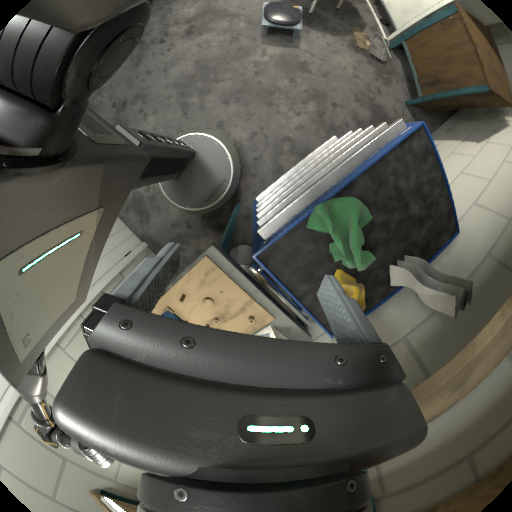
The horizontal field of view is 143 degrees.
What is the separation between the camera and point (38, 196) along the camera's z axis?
83mm

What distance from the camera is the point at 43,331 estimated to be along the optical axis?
175 mm

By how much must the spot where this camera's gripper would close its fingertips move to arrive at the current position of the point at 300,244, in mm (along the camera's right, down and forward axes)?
(123, -43, 396)

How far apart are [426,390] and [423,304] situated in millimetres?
556

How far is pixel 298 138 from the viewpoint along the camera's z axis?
4.080 ft

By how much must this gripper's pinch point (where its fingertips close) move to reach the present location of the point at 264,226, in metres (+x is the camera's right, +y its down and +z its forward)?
(0.025, -0.092, 0.407)

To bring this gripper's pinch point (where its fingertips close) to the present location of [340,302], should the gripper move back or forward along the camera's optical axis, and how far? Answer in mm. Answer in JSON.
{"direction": "back", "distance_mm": 30}

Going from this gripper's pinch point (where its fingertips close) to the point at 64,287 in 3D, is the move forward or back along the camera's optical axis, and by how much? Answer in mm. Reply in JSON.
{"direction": "forward", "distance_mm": 50}

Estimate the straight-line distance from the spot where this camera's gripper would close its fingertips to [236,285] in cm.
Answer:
51.6

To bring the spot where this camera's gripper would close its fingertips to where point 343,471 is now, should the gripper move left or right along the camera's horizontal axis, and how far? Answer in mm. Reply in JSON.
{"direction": "right", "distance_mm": 22}

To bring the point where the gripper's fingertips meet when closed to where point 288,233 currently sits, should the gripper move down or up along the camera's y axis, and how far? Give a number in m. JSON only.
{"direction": "up", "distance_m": 0.071}

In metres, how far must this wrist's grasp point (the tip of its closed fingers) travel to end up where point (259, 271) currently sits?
0.51

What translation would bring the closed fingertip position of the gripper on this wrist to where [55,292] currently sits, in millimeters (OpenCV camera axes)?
(-268, 38, 27)

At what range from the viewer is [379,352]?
65mm

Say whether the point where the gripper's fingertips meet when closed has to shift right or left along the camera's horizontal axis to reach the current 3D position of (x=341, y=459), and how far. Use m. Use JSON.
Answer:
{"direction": "right", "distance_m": 0.022}

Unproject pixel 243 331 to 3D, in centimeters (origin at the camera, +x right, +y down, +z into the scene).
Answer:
(-4.8, 28.9, 74.8)

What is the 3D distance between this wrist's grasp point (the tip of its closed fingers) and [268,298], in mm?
565

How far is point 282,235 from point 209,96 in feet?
4.14

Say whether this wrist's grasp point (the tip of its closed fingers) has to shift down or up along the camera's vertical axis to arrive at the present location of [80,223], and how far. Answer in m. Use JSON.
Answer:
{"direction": "up", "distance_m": 0.047}

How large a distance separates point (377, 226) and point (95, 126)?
66.5 cm
